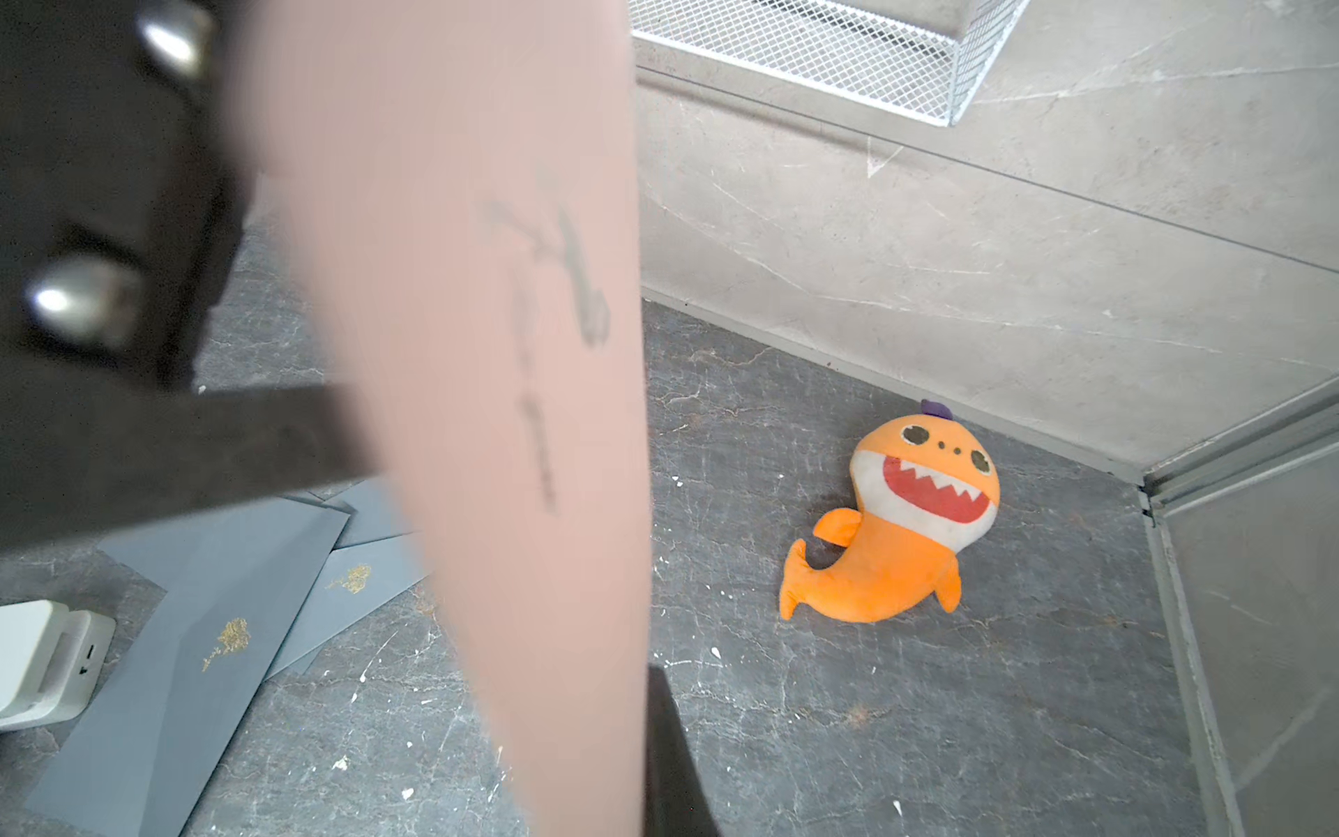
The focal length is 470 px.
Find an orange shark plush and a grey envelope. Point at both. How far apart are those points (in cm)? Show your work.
Orange shark plush: pixel (923, 469), depth ≈ 40.5 cm
Grey envelope: pixel (132, 765), depth ≈ 32.3 cm
Difference across the image ≈ 62.2 cm
Depth difference = 40.5 - 32.3 = 8.2 cm
Distance = sqrt(difference across the image^2 + depth difference^2) = sqrt(62.2^2 + 8.2^2) = 62.7 cm
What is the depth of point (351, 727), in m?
0.346
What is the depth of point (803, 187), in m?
0.464
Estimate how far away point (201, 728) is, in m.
0.336
